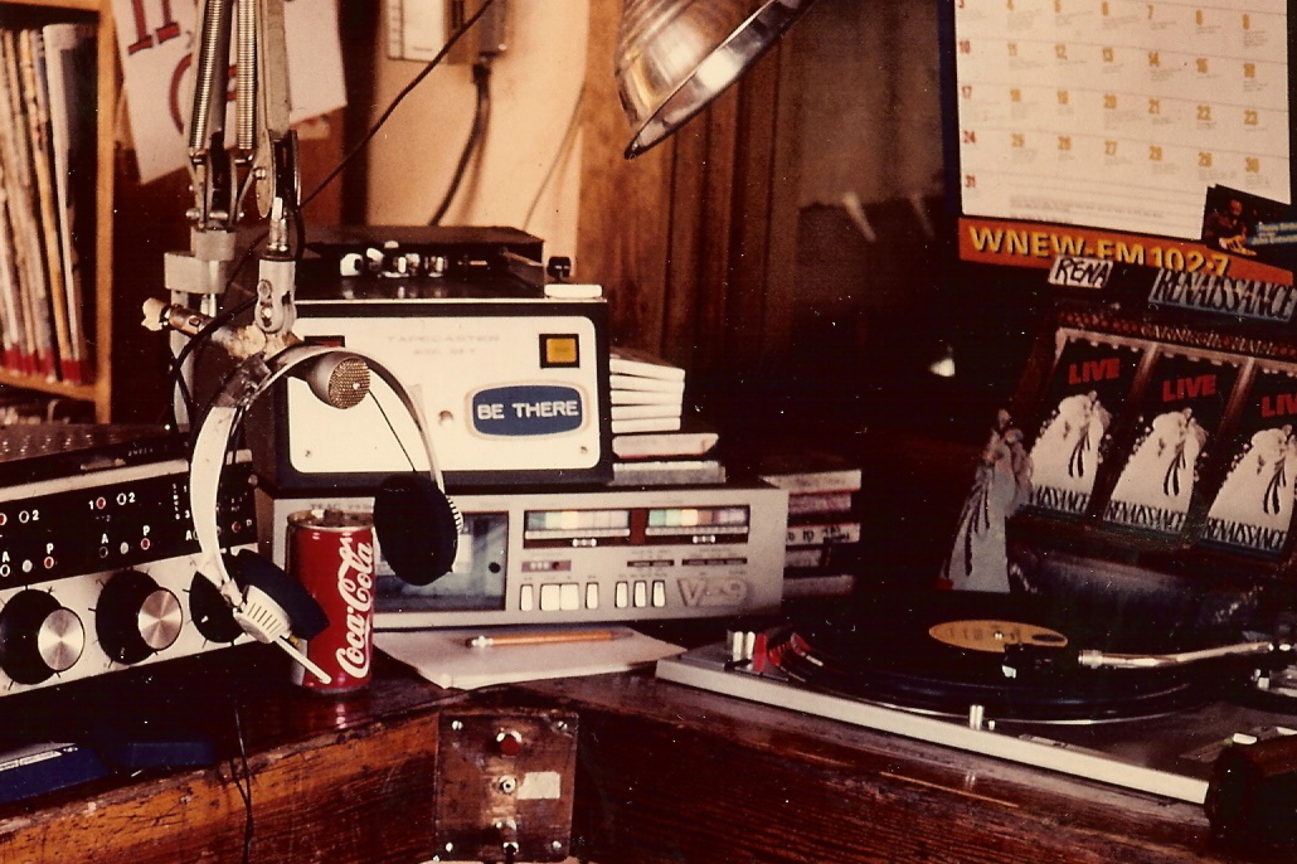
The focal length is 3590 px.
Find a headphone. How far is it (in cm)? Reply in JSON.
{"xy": [393, 506], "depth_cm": 239.5}
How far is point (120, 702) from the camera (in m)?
2.422
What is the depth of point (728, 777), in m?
2.456
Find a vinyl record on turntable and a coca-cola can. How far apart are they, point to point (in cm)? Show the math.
Vinyl record on turntable: at (974, 663), depth ≈ 246.2 cm
Coca-cola can: at (340, 592), depth ≈ 249.6 cm
Difference across the image ≈ 43.7 cm
Depth difference = 249.6 - 246.2 = 3.4 cm
Total distance = √(difference across the image² + depth difference²) = √(43.7² + 3.4²) = 43.8 cm
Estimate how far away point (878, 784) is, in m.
2.386
